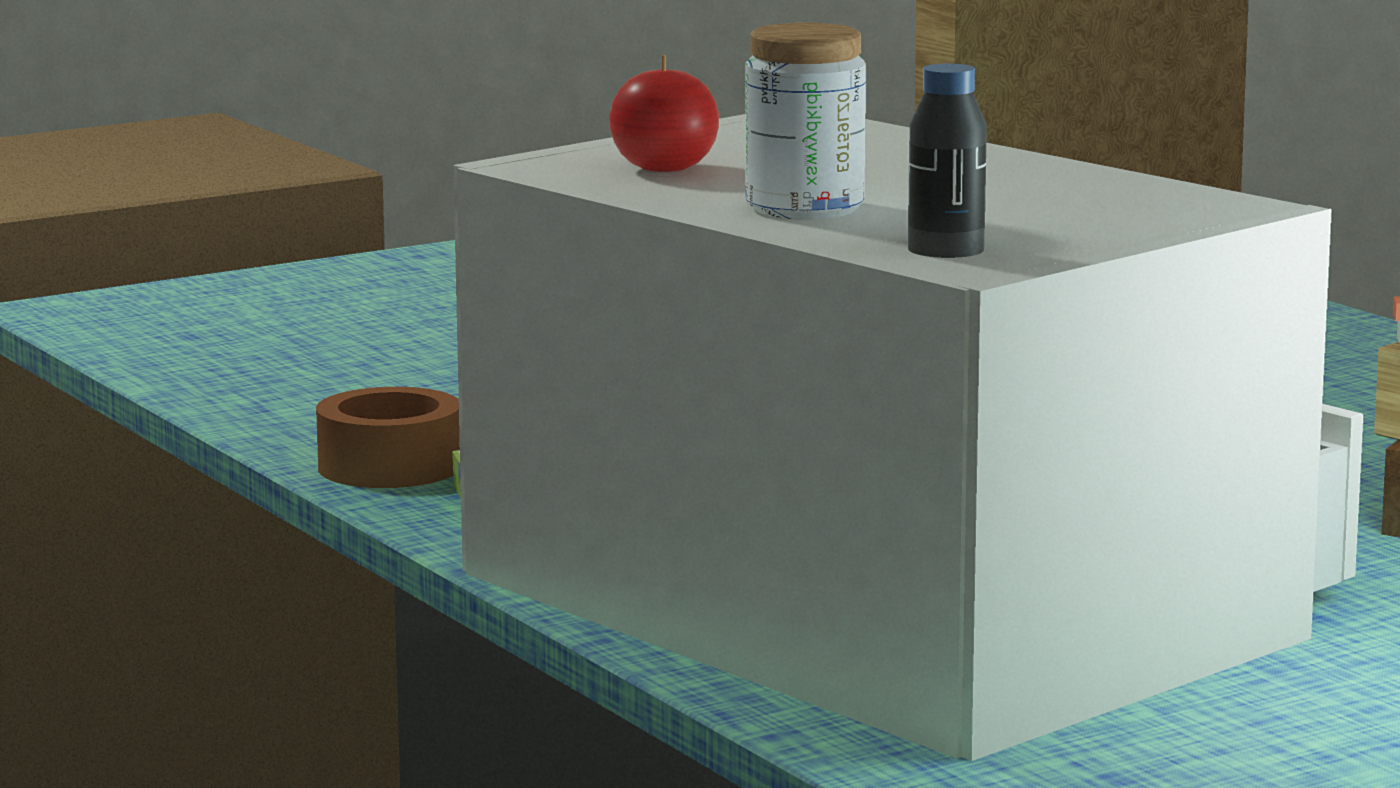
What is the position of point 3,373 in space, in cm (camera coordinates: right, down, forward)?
(-71.8, -2.1, 354.2)

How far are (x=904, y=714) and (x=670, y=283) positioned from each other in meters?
0.306

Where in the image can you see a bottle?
(947, 166)

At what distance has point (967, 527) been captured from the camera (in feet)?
6.462

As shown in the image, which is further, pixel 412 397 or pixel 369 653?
pixel 369 653

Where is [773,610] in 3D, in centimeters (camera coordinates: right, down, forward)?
(4.5, 13.3, 210.5)

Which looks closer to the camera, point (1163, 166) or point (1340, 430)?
point (1340, 430)

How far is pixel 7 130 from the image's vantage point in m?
6.572

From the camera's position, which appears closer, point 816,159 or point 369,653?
point 816,159

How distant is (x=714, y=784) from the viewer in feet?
14.101

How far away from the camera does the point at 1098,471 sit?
202.8cm

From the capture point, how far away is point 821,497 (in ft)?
6.736

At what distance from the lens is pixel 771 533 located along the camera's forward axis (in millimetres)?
2093

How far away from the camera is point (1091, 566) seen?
2.041 metres

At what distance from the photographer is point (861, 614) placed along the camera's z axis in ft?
6.711

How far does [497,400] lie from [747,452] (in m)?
0.244

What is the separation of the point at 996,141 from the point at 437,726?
1.399m

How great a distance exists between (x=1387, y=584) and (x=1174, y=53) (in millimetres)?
1342
